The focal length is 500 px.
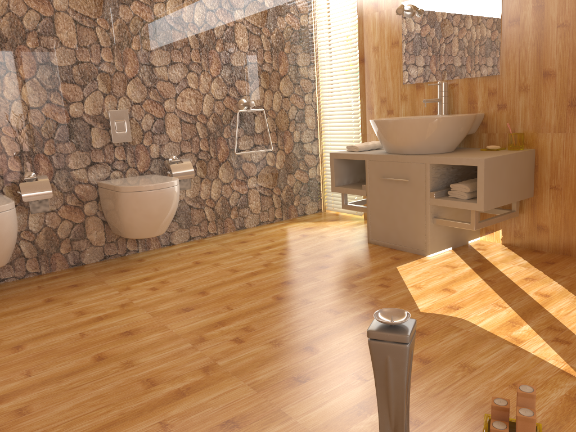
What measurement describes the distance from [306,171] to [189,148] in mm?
1059

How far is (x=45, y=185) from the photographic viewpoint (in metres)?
2.77

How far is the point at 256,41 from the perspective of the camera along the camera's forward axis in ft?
11.9

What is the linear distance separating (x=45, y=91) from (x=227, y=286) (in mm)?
1533

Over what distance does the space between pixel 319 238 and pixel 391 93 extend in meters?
1.13

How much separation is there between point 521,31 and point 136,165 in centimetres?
239

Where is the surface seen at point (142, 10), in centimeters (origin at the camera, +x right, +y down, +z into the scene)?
(-91, -128, 311)

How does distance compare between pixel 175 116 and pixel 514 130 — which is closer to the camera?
pixel 514 130

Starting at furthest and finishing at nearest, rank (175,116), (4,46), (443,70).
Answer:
(175,116) > (443,70) > (4,46)

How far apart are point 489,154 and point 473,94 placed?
0.56 metres

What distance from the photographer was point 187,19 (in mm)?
3296

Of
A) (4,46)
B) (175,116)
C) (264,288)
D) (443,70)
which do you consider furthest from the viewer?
(175,116)

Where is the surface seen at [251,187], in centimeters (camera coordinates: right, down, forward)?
(-27, -22, 377)

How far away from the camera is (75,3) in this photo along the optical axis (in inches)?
113

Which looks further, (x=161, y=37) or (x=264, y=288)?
(x=161, y=37)

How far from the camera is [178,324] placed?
2.13m

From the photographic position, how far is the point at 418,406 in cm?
145

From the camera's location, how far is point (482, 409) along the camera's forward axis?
1413 mm

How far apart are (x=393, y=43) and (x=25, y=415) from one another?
9.80 ft

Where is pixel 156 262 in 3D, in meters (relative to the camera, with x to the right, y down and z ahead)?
(-0.81, 0.29, 3.08)

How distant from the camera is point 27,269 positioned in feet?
9.50

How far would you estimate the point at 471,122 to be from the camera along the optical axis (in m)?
2.80
